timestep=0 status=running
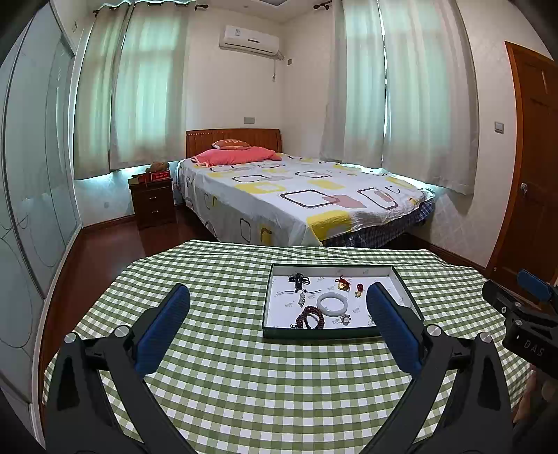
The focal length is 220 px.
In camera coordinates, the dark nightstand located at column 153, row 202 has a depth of 6.2 ft.
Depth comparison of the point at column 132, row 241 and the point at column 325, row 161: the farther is the point at column 325, row 161.
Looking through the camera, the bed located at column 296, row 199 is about 3.1 ft away.
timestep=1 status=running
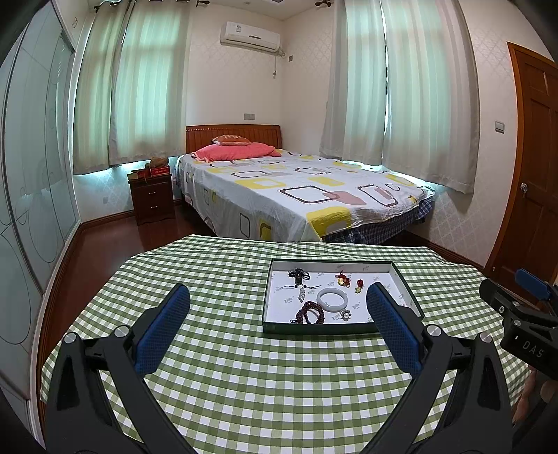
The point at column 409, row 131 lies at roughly 4.8 ft from the camera.
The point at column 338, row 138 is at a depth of 6.9 ft.
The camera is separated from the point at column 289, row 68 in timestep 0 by 8.0 ft.
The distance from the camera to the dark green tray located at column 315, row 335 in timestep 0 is 1.2 ft.
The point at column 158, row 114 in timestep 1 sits 6.1 ft from the camera.
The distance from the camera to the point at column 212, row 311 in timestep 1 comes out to 1.3 ft.
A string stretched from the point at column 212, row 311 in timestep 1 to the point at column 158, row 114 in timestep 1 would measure 7.7 ft.
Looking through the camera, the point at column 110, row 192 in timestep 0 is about 6.0 ft away.
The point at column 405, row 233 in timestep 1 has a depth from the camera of 5.9 ft.
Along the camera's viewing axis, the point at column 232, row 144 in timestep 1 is 7.2 ft out.
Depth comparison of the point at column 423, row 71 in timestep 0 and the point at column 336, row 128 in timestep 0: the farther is the point at column 336, row 128 in timestep 0.
